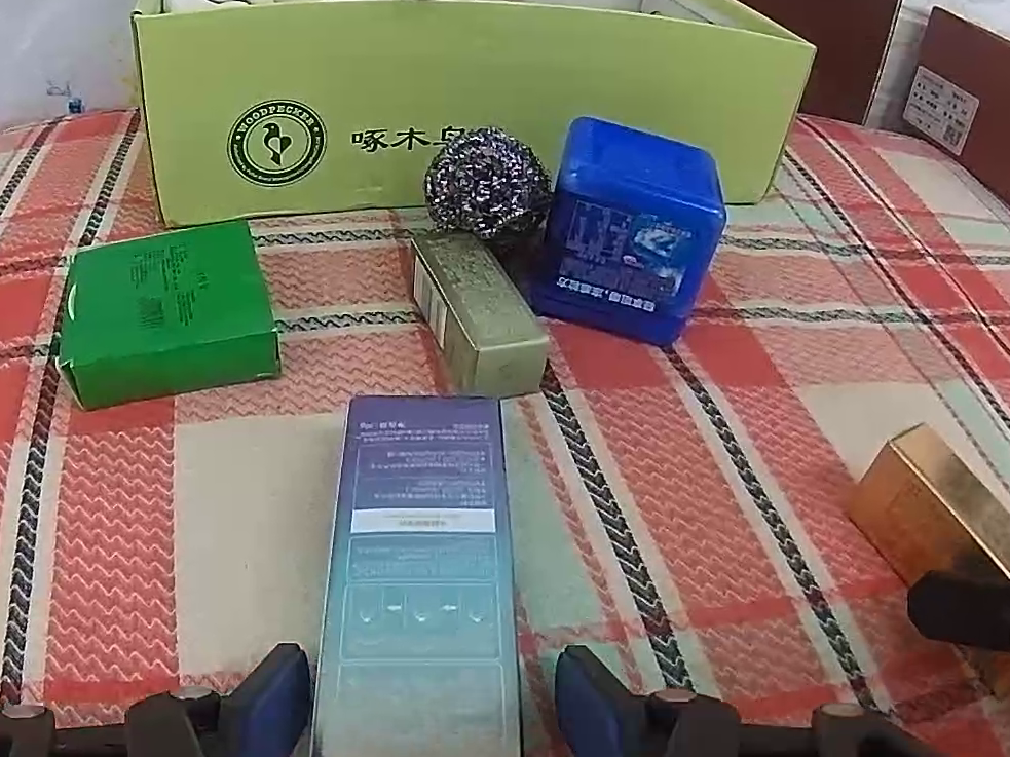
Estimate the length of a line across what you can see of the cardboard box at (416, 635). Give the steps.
Actual size ≈ 3.6 cm
Edge pixels: (323, 635), (514, 635)
Size in the image = 514 − 323 = 191 px
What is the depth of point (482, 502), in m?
0.165
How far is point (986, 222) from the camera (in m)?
0.376
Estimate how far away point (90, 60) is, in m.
0.351
